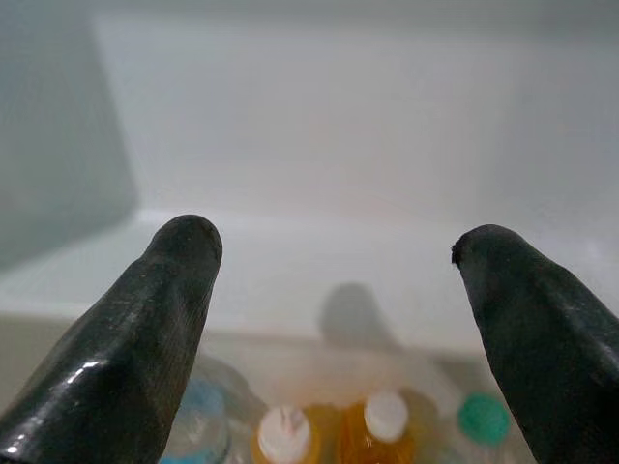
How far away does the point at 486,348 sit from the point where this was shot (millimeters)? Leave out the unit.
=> 89
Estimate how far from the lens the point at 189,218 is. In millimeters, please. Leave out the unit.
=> 96
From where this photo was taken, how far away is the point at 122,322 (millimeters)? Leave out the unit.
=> 59
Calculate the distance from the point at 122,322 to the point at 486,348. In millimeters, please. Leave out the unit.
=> 77
